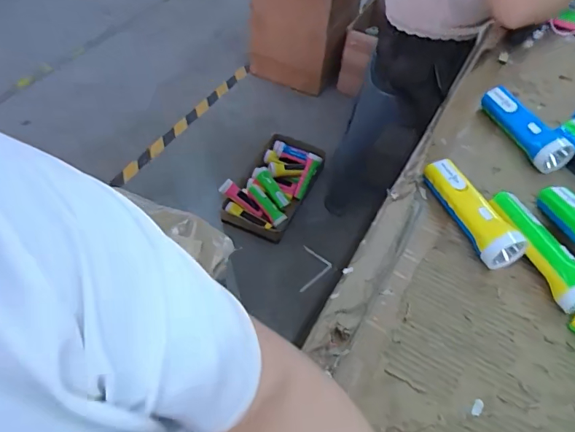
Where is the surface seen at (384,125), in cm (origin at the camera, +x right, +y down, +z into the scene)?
(28.3, -26.5, 127.7)

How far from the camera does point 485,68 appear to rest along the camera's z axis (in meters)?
0.786

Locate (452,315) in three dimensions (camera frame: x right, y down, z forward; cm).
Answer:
(18.9, 11.4, 50.1)

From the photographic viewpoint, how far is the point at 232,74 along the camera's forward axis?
1.902 meters

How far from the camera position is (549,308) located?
0.509m

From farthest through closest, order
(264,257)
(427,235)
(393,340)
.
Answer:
(264,257)
(427,235)
(393,340)

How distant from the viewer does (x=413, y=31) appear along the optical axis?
40.96 inches

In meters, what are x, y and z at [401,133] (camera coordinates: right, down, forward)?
(0.331, -0.238, 1.272)

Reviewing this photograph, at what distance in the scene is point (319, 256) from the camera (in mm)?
1343

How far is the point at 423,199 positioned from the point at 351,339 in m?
0.230

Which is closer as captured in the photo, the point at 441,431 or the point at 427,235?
the point at 441,431

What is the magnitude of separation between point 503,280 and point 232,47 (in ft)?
5.443

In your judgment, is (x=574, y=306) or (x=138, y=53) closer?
(x=574, y=306)

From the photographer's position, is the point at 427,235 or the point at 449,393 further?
the point at 427,235

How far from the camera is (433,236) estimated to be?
1.851 feet

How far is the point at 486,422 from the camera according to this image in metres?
0.429

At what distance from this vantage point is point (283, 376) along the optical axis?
31.1 centimetres

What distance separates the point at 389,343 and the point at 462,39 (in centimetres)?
80.7

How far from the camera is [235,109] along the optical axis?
1833 millimetres

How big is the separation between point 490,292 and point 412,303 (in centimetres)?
9.9

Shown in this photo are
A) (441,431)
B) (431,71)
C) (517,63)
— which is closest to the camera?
(441,431)

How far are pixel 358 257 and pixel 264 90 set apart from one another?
1.435m

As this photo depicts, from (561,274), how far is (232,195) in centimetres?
104.5
